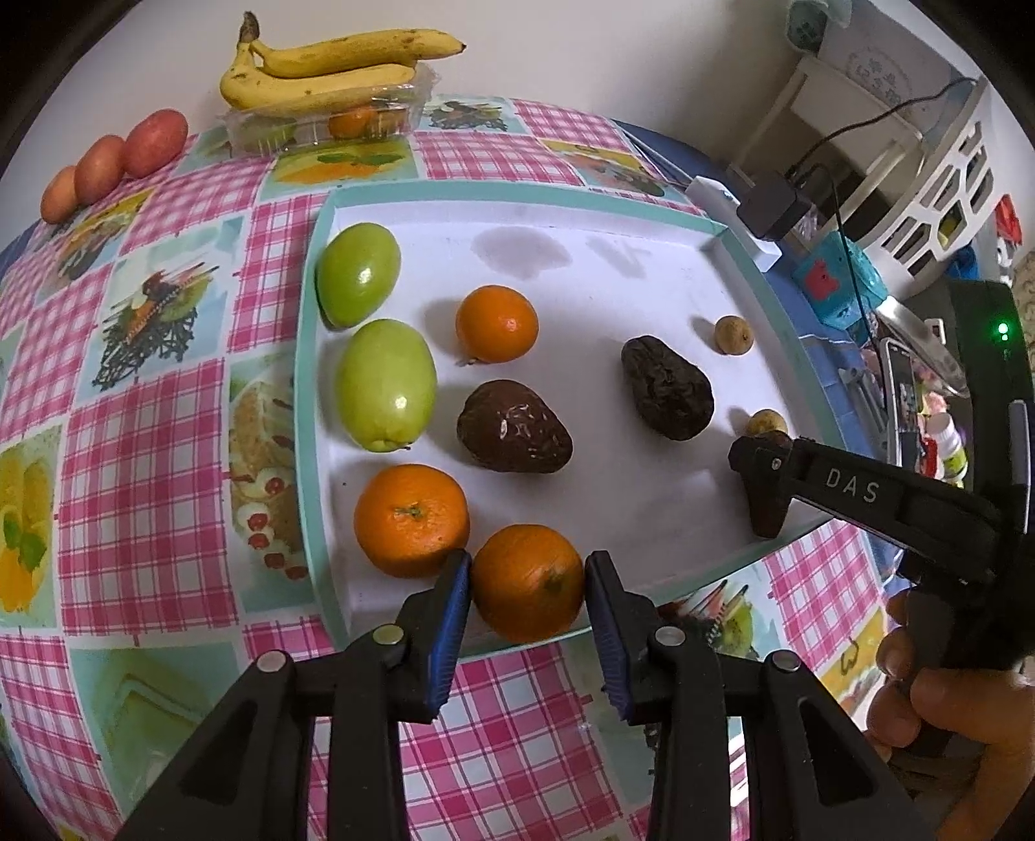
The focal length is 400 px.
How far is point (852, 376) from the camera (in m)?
0.278
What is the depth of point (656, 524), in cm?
17.1
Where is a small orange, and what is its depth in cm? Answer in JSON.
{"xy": [411, 515], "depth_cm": 11.5}
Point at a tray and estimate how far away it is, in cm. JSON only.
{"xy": [609, 270], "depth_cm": 22.5}
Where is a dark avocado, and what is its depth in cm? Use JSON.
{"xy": [504, 424], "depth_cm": 13.7}
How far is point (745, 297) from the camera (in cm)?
25.1
